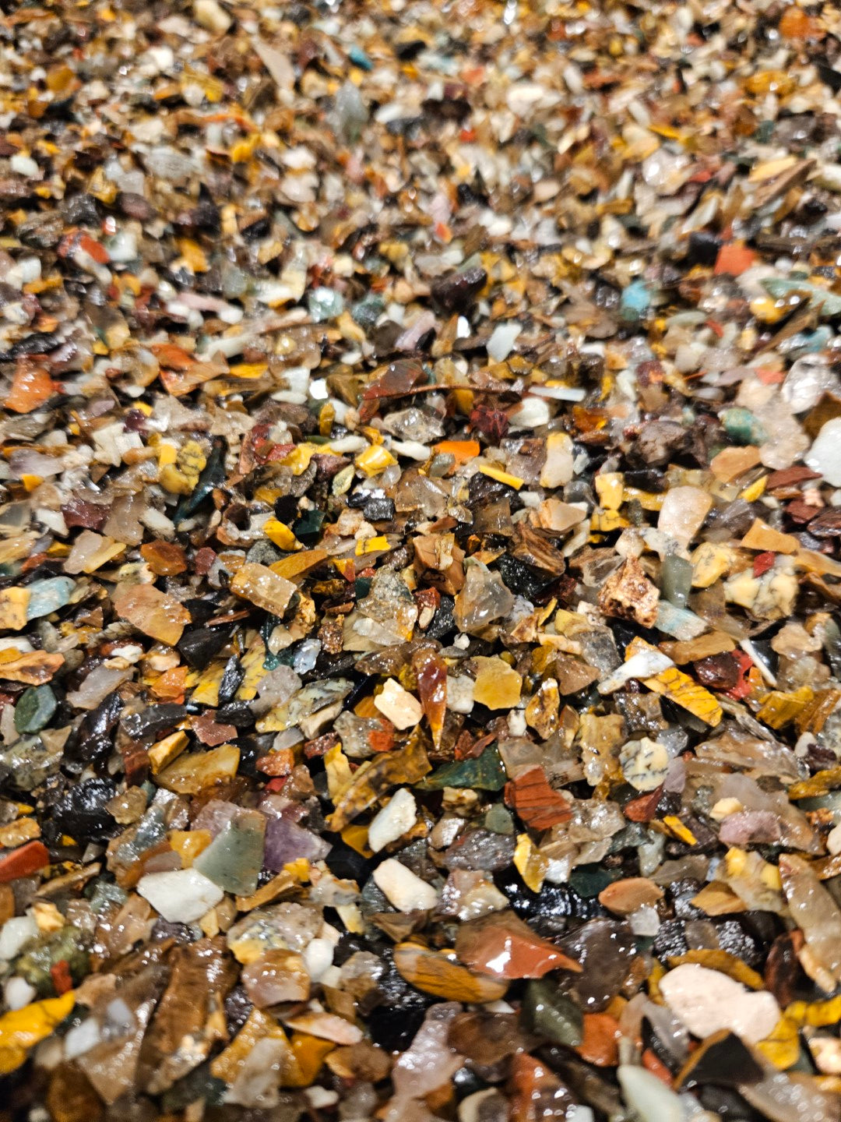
| range point (128, 900) to the white stone chip seen at (718, 1003) (mm) | 61 |
| real distance point (429, 513) to point (792, 799) (mm) | 55 |
| the white stone chip seen at (718, 1003) distance from viewpoint (mm) | 93 |
| point (792, 799) depth from viewpoint (mm) | 105 |
| point (128, 900) camera distance (mm) | 100 |
| sensor-to-point (429, 513) distance (mm) | 123 |
| measured depth of point (110, 770) (mm) | 107 |
